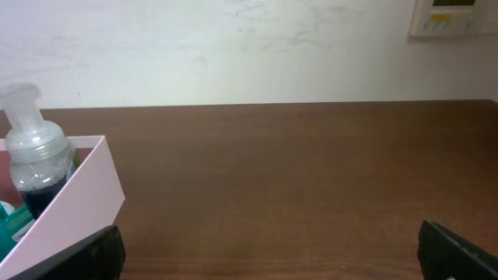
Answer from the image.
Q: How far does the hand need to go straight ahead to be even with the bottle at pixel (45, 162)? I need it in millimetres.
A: 149 millimeters
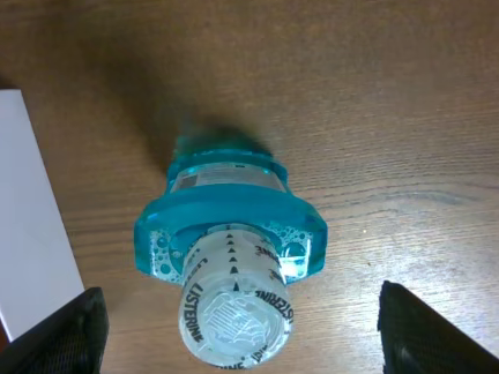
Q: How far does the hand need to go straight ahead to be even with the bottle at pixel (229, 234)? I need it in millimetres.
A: 27 millimeters
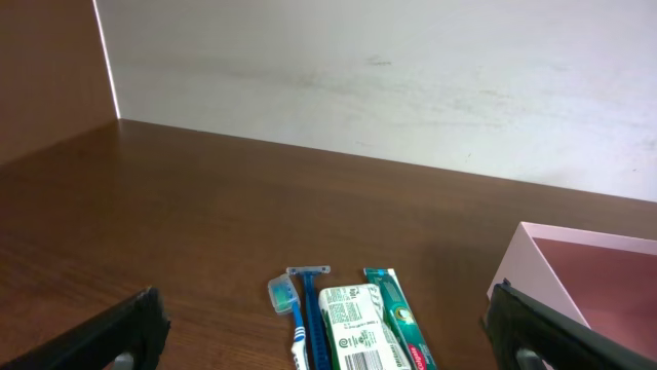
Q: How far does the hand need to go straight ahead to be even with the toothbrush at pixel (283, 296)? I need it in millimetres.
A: 164 millimeters
